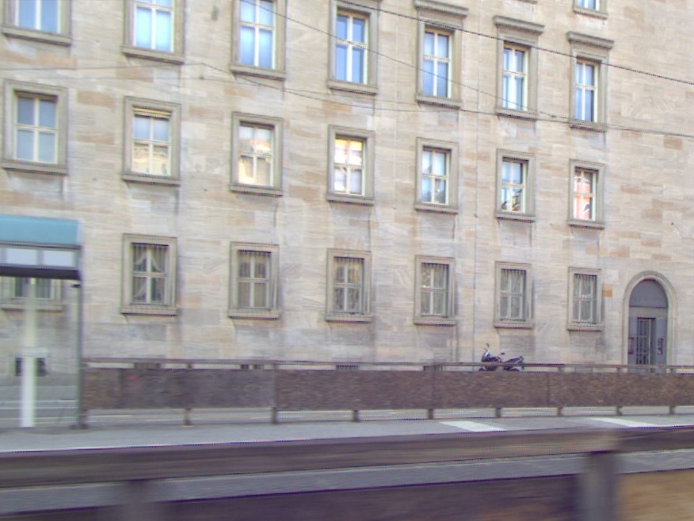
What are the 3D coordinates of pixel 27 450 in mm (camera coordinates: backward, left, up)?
(-9809, 3837, -2224)

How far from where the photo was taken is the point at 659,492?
7.70 metres

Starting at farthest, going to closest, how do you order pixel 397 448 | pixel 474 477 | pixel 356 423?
pixel 356 423 → pixel 397 448 → pixel 474 477

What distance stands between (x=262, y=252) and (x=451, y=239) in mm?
7098

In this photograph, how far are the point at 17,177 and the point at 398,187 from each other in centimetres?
1238

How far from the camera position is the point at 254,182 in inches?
1081

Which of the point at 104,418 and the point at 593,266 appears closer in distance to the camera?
the point at 104,418

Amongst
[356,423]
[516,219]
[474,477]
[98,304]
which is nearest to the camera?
[474,477]

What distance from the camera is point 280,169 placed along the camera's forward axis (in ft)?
91.6

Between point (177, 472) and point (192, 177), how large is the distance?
18.7m

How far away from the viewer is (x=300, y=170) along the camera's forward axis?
28041 millimetres

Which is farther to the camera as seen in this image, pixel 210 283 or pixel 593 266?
pixel 593 266

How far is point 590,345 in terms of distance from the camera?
31166mm

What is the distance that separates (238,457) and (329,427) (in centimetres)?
235

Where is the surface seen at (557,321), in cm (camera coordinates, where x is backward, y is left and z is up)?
(-3079, -853, -233)

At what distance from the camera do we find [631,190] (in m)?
32.4

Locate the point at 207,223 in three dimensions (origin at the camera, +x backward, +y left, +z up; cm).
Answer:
(-2697, 457, 113)

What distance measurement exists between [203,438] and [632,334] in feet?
84.8

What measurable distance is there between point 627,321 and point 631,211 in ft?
14.7

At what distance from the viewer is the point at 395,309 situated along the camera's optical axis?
28726 mm

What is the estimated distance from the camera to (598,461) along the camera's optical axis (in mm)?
9604

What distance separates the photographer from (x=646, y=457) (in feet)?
32.5

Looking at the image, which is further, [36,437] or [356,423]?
[356,423]
